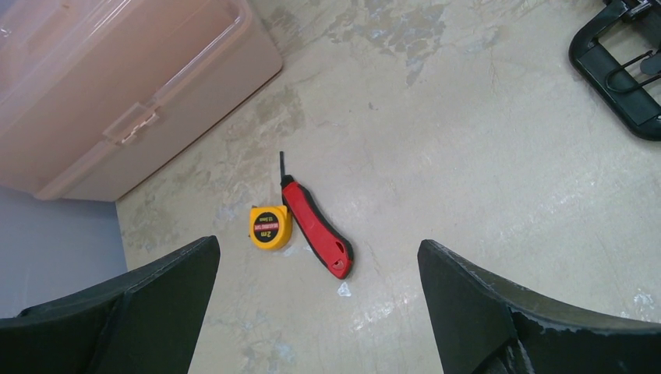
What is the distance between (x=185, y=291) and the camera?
113mm

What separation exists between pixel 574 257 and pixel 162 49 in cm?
49.5

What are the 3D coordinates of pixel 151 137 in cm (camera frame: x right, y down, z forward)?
(-26.9, -7.5, 49.1)

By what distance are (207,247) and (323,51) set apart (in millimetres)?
426

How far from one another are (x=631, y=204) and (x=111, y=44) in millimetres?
554

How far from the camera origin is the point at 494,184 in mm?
361

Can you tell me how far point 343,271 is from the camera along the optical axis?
0.385m

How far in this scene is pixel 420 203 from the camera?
1.273 ft

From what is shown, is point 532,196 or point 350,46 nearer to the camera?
point 532,196

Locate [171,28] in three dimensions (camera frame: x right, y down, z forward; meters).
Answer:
(-0.185, -0.181, 0.377)

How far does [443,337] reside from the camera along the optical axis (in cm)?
11.5

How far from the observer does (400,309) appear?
37.1 cm

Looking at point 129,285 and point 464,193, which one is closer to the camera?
point 129,285

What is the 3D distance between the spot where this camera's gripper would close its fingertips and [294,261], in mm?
300

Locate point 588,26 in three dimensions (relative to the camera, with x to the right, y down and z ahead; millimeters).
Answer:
(255, -162, 333)

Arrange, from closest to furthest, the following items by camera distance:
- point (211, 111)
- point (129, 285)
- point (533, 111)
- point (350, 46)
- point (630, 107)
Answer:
point (129, 285) → point (630, 107) → point (533, 111) → point (350, 46) → point (211, 111)

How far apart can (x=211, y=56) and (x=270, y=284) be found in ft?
0.984

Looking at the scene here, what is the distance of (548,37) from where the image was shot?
371 mm

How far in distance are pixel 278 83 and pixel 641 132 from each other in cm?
43.6

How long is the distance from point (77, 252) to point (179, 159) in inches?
8.36

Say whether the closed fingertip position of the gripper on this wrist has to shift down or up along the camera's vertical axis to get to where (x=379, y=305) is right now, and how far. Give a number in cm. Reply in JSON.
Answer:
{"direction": "down", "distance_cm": 10.8}

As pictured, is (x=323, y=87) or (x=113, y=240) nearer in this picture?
(x=323, y=87)

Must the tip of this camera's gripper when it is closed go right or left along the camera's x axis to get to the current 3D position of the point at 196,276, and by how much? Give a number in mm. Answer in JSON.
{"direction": "left", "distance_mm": 43}

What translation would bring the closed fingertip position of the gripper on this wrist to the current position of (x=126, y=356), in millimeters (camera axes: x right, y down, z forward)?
(-43, 17, -67)

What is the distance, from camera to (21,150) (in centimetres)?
42.4

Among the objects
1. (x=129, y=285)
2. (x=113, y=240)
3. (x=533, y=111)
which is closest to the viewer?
(x=129, y=285)

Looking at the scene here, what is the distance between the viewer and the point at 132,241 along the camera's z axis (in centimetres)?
56.8
